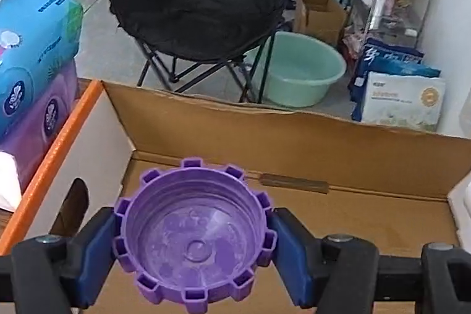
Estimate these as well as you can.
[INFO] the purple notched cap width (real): 1.8 inches
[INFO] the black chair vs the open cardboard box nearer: the open cardboard box
